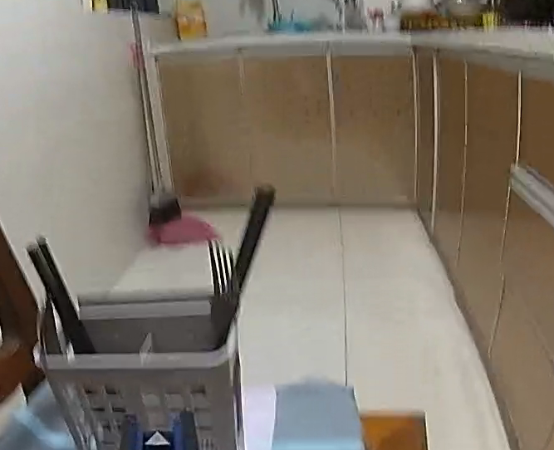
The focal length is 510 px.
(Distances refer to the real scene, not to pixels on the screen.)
(1) Q: distance between point (350, 10) and point (191, 15)?
Solution: Estimated: 84 cm.
(2) Q: distance between point (379, 244) and point (272, 108)?
Solution: Estimated: 75 cm.
(3) Q: distance between point (426, 51) and point (148, 286)?
Solution: Estimated: 134 cm.
(4) farther from camera: point (379, 244) or point (191, 15)?
Solution: Point (191, 15) is deeper.
(5) So how much further back is point (272, 108) than point (148, 286), then?
Solution: By about 54 cm.
(6) Are the camera and point (244, 6) separated by more than 600 cm?
Solution: No.
(7) Camera distance of point (426, 51)?
Solution: Close to 181 cm.
